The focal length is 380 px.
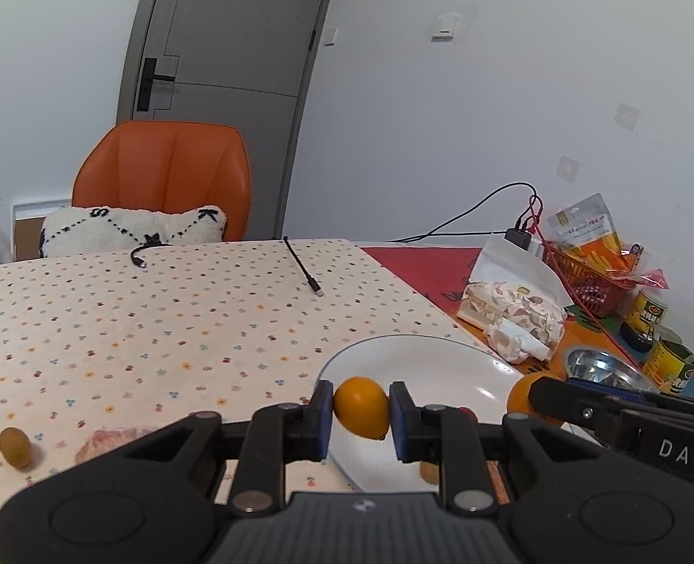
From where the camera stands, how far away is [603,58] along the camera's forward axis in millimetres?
621

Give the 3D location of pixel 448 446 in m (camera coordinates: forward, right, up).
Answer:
(0.080, 0.023, -0.038)

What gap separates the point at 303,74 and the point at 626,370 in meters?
1.82

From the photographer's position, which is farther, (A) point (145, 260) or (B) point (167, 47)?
(B) point (167, 47)

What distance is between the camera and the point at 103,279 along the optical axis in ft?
1.29

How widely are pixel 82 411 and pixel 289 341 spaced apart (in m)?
0.21

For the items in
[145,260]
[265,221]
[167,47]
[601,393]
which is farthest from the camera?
[265,221]

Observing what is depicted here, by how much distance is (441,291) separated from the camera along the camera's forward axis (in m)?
0.56

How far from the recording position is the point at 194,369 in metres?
0.30

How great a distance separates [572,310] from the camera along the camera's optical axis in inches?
24.69

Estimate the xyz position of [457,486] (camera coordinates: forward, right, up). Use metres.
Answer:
(0.062, 0.021, -0.039)

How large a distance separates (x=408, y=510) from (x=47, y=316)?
1.340ft

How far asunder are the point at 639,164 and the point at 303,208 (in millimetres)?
1454

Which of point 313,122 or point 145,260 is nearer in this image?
point 145,260

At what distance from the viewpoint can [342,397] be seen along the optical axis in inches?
5.63

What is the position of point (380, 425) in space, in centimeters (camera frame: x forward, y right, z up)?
(13.7, 1.2, -5.5)

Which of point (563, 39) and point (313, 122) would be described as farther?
point (313, 122)

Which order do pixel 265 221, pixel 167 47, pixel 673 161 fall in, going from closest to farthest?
pixel 673 161 < pixel 167 47 < pixel 265 221

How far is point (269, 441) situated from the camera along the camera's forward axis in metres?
0.08

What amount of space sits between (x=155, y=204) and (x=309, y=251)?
0.54m

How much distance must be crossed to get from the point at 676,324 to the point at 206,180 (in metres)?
1.14

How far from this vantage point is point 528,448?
7.4 centimetres

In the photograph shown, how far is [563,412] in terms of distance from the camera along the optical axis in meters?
0.15
